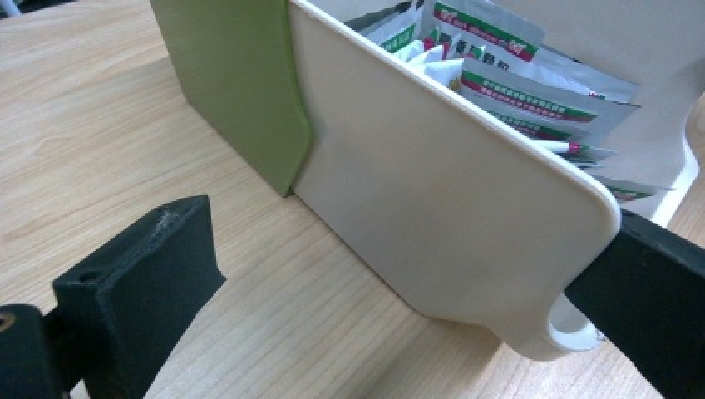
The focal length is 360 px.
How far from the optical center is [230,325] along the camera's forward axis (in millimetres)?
161

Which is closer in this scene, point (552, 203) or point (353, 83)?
point (552, 203)

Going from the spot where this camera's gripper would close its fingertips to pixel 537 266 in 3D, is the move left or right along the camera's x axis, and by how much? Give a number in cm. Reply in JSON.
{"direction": "right", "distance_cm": 3.4}

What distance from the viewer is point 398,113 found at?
0.299 feet

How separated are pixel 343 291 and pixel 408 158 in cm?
9.5

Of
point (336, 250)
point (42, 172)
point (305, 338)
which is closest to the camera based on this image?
point (305, 338)

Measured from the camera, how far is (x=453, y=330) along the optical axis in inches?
6.47

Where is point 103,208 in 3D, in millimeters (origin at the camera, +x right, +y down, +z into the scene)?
(-136, 5, 196)

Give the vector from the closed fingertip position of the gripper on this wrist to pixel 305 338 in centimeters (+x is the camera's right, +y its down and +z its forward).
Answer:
(-3.1, 5.4, 4.6)

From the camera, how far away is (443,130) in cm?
8.3

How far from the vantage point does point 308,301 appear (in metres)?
0.169

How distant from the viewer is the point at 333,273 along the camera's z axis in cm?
17.8

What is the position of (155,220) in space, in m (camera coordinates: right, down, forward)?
(-0.041, 0.004, 0.074)

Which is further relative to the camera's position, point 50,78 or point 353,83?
point 50,78

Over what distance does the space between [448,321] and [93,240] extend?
18.1cm

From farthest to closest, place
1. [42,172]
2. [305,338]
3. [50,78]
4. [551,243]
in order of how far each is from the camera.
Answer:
[50,78] > [42,172] > [305,338] > [551,243]

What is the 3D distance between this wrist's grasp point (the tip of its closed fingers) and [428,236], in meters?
0.015

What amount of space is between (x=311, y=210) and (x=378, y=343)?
7.9 cm

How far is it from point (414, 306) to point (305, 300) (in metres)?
0.051

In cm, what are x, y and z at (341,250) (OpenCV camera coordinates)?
(-0.6, 2.6, 18.7)

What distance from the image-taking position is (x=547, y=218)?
0.246ft

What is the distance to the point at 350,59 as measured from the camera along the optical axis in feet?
0.306

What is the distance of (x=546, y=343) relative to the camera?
10.1 cm

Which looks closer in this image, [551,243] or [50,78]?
[551,243]

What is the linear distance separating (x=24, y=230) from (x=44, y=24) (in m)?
0.228

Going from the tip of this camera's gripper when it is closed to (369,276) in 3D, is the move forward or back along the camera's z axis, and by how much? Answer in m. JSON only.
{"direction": "forward", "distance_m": 0.065}
